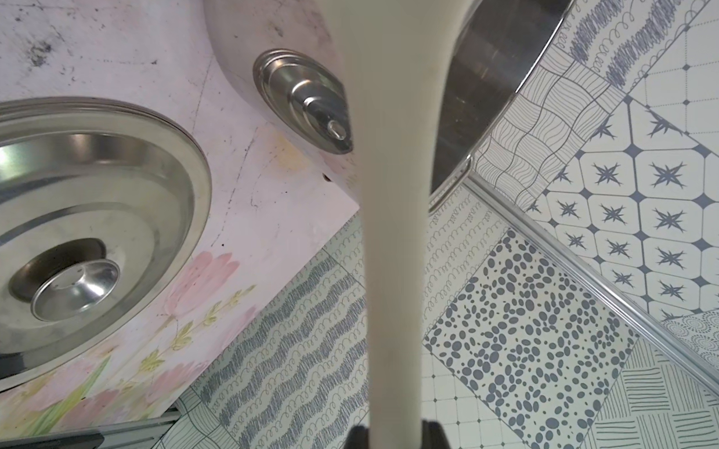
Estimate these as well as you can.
Give the depth of the spot at (125, 69) relative to the camera. (Unit: cm) Number only. 26
How far away does the spot at (282, 73) sit from the point where this was shot, in cm? Number only. 25
So how much further back is the spot at (207, 260) than the spot at (115, 153), then, in cm? Number only. 20
Now find how far the spot at (125, 69) is from the spot at (282, 73). (Unit: cm) Number only. 10
Give me the depth of the spot at (455, 216). (Unit: cm) Number only. 89
Which is nearer to the camera, would you say: the spot at (234, 164) or the spot at (300, 397)? spot at (234, 164)
